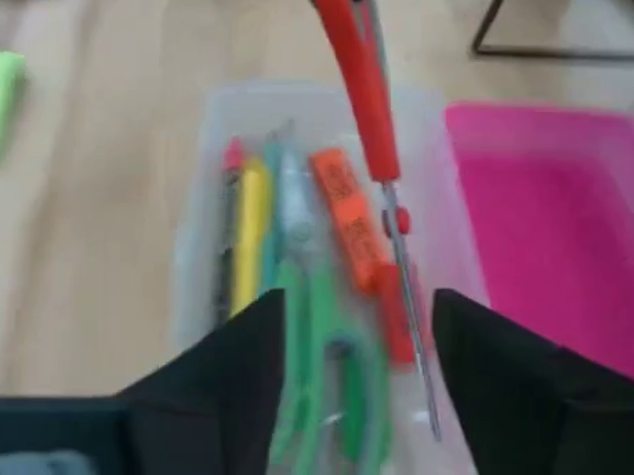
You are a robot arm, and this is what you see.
Q: which object is closer to the fingertips, the green-handled scissors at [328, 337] or the orange eraser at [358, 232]? pick one please.
(A) the green-handled scissors (B) the orange eraser
A: A
Q: The pink tray at [615, 275] to the right of fingertips?
(A) No (B) Yes
A: B
Q: Moving the gripper 80 mm ahead, are its fingertips left short of the pink tray at [615, 275]?
(A) Yes (B) No
A: A
